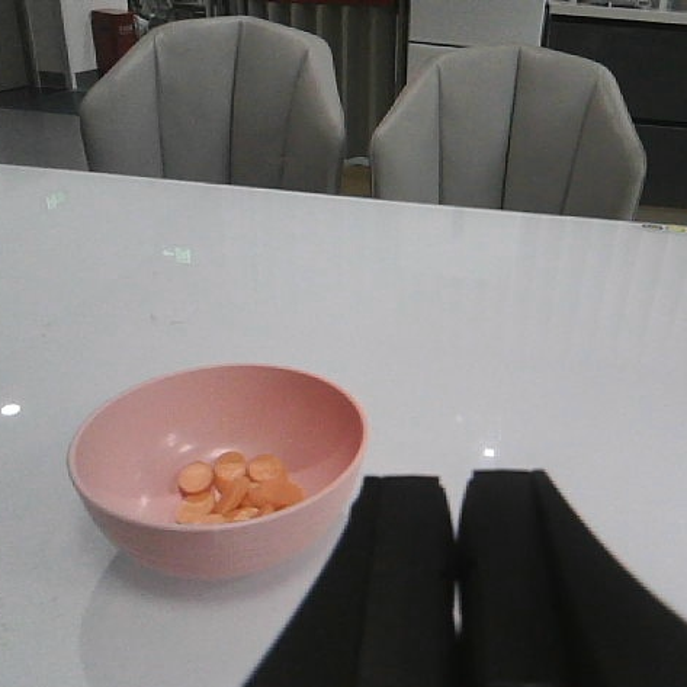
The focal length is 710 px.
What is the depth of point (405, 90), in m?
1.288
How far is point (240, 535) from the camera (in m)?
0.288
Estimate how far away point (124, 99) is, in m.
1.305
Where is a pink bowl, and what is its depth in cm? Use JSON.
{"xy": [176, 420], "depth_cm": 37.8}
